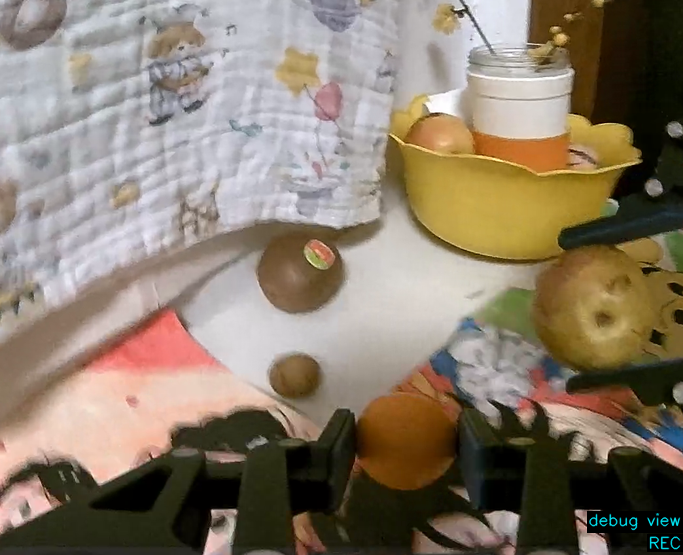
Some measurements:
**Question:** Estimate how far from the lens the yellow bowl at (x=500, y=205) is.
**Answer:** It's 13.0 inches away.

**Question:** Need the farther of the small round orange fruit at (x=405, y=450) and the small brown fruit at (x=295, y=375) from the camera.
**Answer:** That would be the small brown fruit.

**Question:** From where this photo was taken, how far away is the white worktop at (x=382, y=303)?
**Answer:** The camera is 13.7 inches from the white worktop at (x=382, y=303).

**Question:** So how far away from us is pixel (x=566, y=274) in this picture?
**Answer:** Close to 6.6 inches.

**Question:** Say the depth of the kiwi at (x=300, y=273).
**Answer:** Roughly 12.7 inches.

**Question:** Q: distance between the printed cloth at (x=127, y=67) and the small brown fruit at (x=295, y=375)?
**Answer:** I'd say 7.6 inches.

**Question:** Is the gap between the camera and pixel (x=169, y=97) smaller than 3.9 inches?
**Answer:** No

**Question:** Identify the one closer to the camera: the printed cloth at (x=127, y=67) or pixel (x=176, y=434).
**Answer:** Should be the printed cloth at (x=127, y=67).

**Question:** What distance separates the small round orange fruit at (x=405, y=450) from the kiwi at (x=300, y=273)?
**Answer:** Best guess: 7.4 inches.

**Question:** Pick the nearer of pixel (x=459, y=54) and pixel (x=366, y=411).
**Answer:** That would be pixel (x=366, y=411).

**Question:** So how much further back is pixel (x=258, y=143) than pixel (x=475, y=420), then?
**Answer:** It's 6.2 inches deeper.

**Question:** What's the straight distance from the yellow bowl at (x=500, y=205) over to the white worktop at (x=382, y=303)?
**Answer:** Estimated: 4.4 inches.

